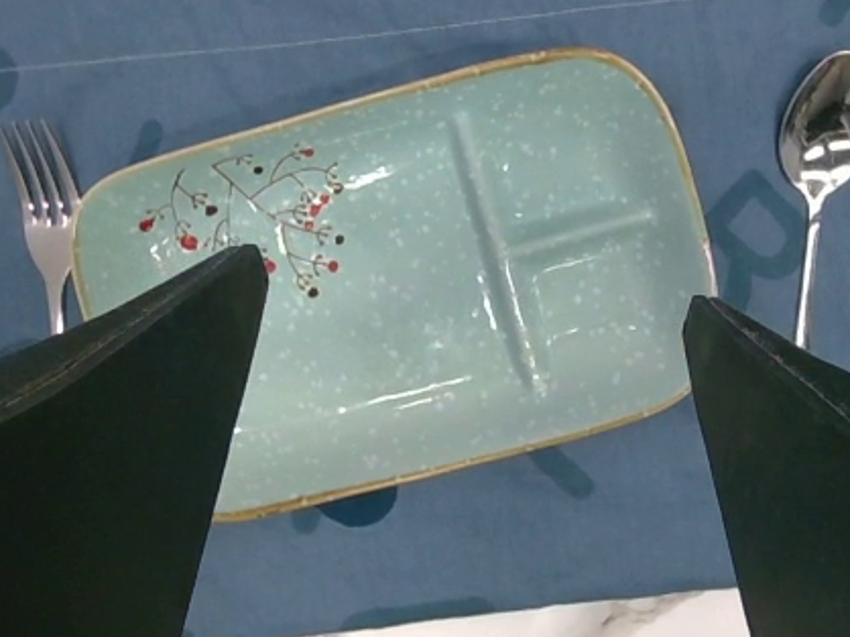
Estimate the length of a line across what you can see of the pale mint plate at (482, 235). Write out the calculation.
Physical size ≈ 13.5 cm
Opposite edges: (348, 102), (449, 469)
Size in pixels = √((449 − 348)² + (469 − 102)²) = 381 px
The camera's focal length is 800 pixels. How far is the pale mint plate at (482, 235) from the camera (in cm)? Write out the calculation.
Depth = focal length × physical size ÷ size in pixels = 800 × 13.5 ÷ 381 = 28.3 cm
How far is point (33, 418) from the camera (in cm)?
8.2
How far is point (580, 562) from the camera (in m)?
0.32
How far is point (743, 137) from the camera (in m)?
0.30
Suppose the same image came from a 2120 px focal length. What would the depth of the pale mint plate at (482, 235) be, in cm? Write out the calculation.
Depth = focal length × physical size ÷ size in pixels = 2120 × 13.5 ÷ 381 = 75.1 cm
